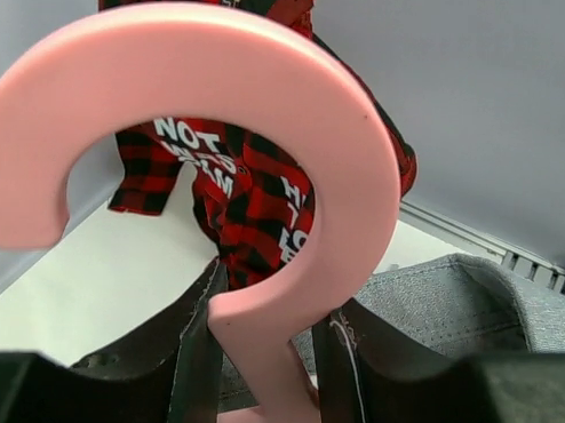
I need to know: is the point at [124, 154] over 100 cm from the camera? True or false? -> false
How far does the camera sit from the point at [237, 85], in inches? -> Around 2.8 in.
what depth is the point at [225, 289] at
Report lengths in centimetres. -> I'd estimate 12.2 cm.
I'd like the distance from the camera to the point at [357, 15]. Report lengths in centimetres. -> I'd say 61.6 cm.
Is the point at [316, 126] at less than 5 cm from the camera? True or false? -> false
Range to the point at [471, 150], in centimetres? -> Its depth is about 66.3 cm.
